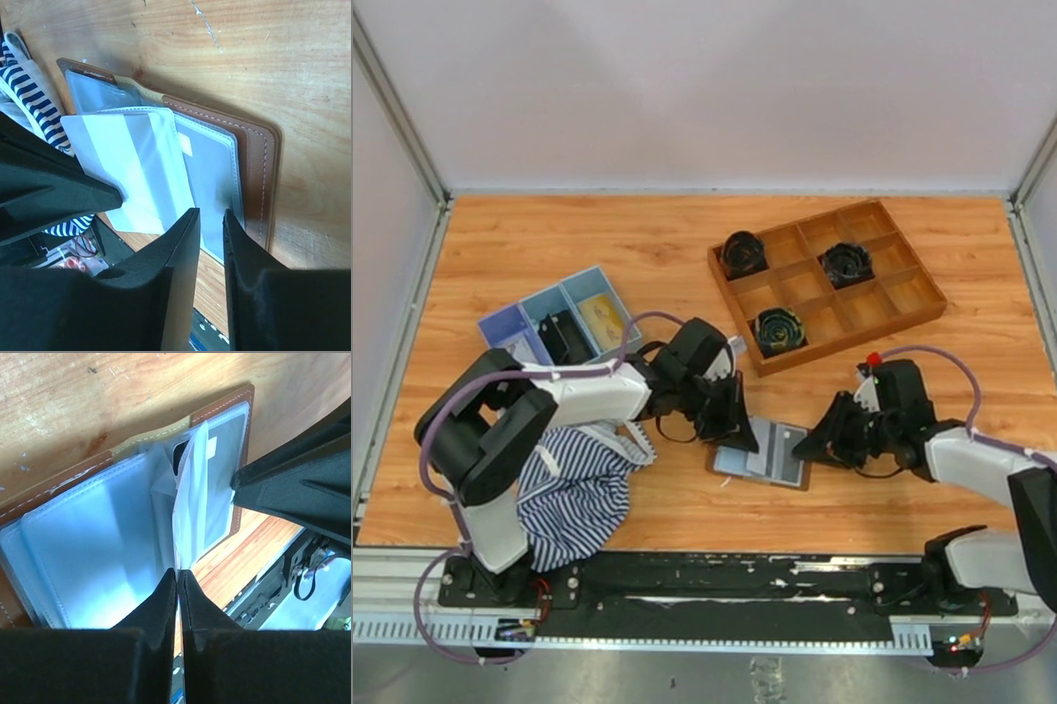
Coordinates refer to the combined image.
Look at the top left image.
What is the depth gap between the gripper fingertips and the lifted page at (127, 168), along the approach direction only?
The fingertips would draw level with the lifted page at (127, 168) after a forward move of 0.027 metres.
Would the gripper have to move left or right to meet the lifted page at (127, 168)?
In the photo, the lifted page at (127, 168) is found to the left of the gripper.
